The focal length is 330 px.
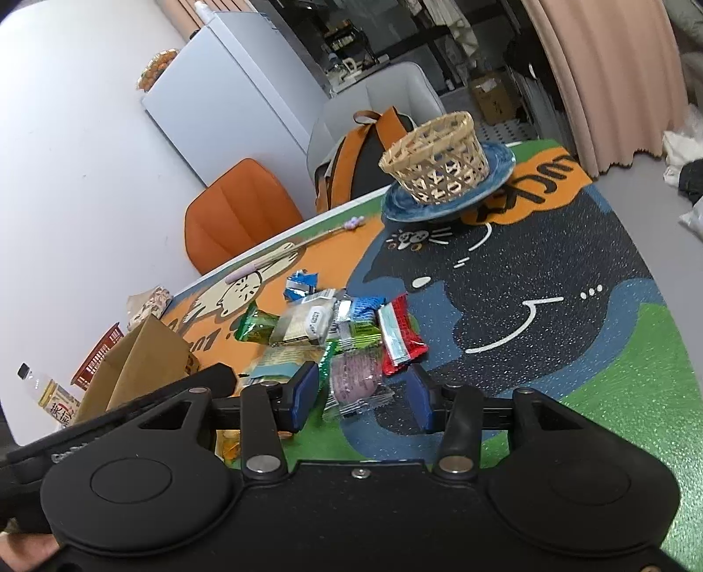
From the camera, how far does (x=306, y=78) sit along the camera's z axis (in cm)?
119.9

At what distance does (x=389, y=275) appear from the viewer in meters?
0.323

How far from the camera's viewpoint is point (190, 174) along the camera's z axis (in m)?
1.238

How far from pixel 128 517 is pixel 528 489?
0.224 ft

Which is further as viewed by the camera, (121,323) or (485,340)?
(121,323)

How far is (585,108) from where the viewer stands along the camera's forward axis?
3.398 ft

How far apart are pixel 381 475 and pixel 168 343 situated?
403 mm

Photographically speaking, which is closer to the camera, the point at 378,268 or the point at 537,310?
the point at 537,310

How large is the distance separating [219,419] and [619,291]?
0.230 meters

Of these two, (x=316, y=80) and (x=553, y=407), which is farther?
(x=316, y=80)

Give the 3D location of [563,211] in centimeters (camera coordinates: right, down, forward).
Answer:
(18.1, -7.0, 24.6)

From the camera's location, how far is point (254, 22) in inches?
37.53

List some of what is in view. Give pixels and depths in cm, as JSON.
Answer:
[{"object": "red wrapper", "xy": [402, 337], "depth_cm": 23.2}]

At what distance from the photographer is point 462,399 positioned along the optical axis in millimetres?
86

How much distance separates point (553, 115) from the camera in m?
1.273

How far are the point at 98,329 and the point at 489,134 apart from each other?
271.6 cm

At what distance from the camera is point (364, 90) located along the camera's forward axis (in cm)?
81.2

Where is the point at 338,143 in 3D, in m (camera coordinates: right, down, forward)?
(-0.063, -0.416, 0.867)
